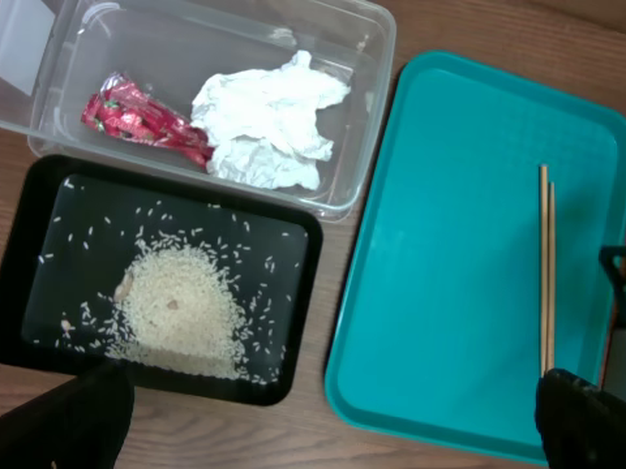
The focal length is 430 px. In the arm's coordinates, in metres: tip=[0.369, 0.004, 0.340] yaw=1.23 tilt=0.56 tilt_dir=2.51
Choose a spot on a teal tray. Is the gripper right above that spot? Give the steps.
Teal tray: at (432, 370)
Spot straight below the gripper: (273, 294)
Offset right in the picture ≈ 0.173 m
Offset up in the picture ≈ -0.081 m
Picture right, in the arm's axes = (cos(yaw), sin(yaw)) = (cos(1.23), sin(1.23)) = (0.334, 0.942)
Picture up, in the arm's axes = (-sin(yaw), cos(yaw)) = (-0.942, 0.334)
Move = offset right * picture right + offset up * picture up = 0.173 * (0.334, 0.942) + (-0.081) * (-0.942, 0.334) = (0.134, 0.136) m
Target = tip + move = (0.369, 0.004) + (0.134, 0.136) = (0.503, 0.140) m
Distance to move = sqrt(0.134^2 + 0.136^2) = 0.191 m
Lined up (within 0.02 m)? 0.191 >= 0.02, so no
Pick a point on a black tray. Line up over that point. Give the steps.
Black tray: at (43, 287)
Spot straight below the gripper: (273, 294)
Offset right in the picture ≈ -0.216 m
Offset up in the picture ≈ 0.006 m
Picture right, in the arm's axes = (cos(yaw), sin(yaw)) = (cos(1.23), sin(1.23)) = (0.334, 0.942)
Picture up, in the arm's axes = (-sin(yaw), cos(yaw)) = (-0.942, 0.334)
Move = offset right * picture right + offset up * picture up = -0.216 * (0.334, 0.942) + 0.006 * (-0.942, 0.334) = (-0.078, -0.201) m
Target = tip + move = (0.369, 0.004) + (-0.078, -0.201) = (0.291, -0.197) m
Distance to move = sqrt((-0.078)^2 + (-0.201)^2) = 0.216 m
Lined up to begin with (within 0.02 m)? 0.216 >= 0.02, so no
